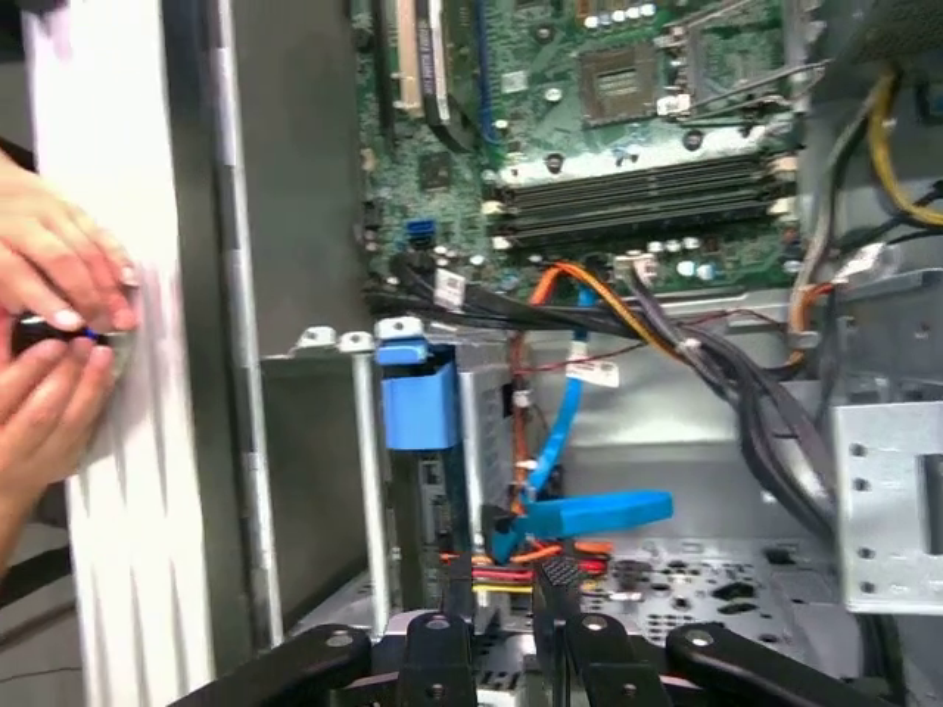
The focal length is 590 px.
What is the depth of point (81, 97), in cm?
45.7
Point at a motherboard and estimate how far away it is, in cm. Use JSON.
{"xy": [594, 133], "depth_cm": 32.8}
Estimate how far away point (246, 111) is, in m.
0.237
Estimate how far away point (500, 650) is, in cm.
22.9
